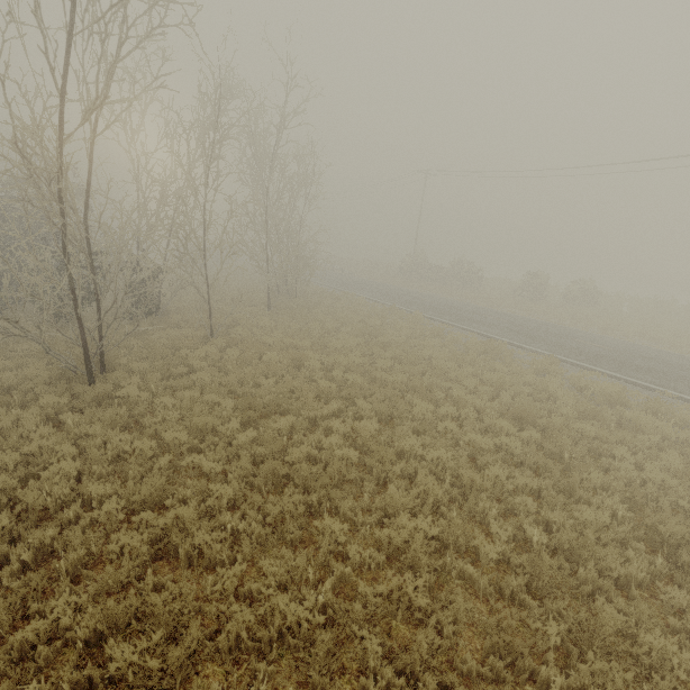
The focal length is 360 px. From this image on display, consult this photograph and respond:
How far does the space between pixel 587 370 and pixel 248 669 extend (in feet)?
51.8

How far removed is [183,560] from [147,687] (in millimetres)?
1573

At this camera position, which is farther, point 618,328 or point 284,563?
point 618,328

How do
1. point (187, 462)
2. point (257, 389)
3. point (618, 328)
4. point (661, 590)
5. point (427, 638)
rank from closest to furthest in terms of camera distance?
point (427, 638)
point (661, 590)
point (187, 462)
point (257, 389)
point (618, 328)

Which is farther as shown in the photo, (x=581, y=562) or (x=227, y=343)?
(x=227, y=343)

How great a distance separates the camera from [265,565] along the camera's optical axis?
5130 mm

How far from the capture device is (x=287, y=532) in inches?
233

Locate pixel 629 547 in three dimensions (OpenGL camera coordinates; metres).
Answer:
(4.64, -3.31, -5.91)

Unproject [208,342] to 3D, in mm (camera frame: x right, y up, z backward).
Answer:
(-5481, 105, -14344)

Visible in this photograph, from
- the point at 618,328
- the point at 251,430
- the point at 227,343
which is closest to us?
the point at 251,430

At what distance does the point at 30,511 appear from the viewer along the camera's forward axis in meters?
5.68

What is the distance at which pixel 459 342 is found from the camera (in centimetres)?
1761

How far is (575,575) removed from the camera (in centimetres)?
555

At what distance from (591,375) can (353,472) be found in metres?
11.8

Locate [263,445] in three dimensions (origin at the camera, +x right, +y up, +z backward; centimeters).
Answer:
(-183, -226, -804)

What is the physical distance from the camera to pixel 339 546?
554 centimetres

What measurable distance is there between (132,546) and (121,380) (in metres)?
6.42

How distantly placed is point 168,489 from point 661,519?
8.59 m

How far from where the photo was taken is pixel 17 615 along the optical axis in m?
4.21

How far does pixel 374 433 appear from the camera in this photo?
876 centimetres

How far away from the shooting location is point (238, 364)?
39.9 feet

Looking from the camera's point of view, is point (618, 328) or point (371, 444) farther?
point (618, 328)

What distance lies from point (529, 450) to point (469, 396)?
267 centimetres
